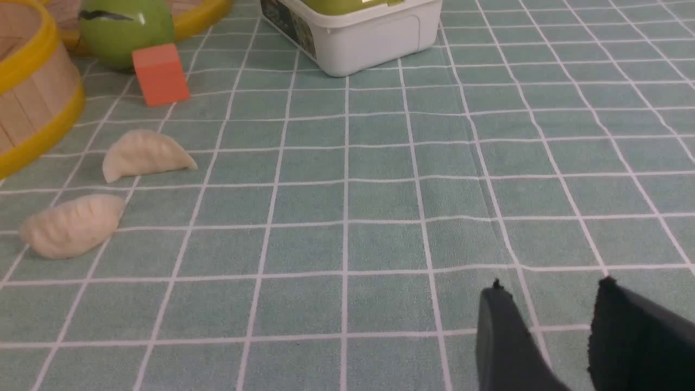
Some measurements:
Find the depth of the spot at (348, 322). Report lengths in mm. 253
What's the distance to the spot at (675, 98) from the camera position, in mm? 394
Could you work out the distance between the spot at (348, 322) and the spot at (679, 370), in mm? 185
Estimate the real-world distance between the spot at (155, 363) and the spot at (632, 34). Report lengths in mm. 496
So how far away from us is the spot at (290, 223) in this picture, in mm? 307
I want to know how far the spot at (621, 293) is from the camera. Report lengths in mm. 102
